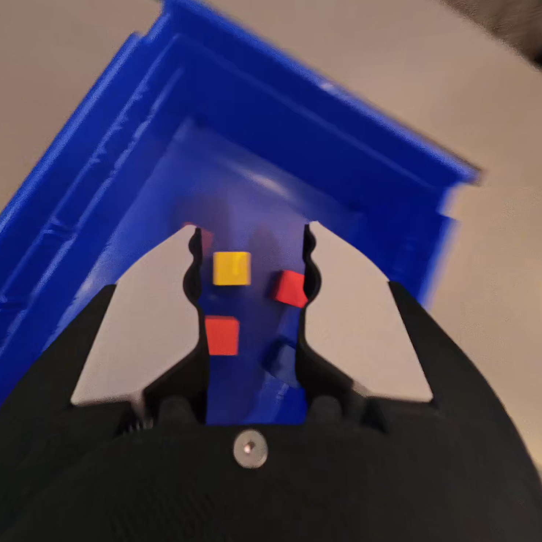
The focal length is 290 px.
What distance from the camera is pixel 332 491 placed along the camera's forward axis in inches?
1.95

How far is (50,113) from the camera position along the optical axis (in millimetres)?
217

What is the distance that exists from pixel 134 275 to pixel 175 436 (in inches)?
2.25

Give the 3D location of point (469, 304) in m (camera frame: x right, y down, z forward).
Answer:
(0.196, 0.031, 0.308)

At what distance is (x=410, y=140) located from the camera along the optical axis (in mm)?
177

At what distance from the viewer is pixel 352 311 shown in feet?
0.281

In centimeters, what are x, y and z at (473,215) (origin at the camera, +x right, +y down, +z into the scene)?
(21.0, -6.1, 31.4)

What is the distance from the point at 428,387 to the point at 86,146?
17.9 cm

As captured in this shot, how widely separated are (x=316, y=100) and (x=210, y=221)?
12.3cm

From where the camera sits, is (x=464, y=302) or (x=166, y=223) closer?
(x=166, y=223)

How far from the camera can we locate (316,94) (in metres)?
0.171

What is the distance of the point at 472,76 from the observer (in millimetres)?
322

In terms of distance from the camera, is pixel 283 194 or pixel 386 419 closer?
pixel 386 419

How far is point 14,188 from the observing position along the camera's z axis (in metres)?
0.210

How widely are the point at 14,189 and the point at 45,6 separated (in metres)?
0.161

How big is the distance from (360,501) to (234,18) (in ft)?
1.143

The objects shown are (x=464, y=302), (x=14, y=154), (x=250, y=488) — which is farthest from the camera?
(x=464, y=302)

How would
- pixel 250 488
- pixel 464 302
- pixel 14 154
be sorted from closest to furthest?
1. pixel 250 488
2. pixel 14 154
3. pixel 464 302

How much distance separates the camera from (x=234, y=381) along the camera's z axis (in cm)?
24.6

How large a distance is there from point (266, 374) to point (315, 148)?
7.29 inches

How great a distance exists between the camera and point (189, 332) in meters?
0.078

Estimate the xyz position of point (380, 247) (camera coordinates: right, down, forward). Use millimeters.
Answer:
(83, -20, 229)

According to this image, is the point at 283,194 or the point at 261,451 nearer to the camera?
the point at 261,451
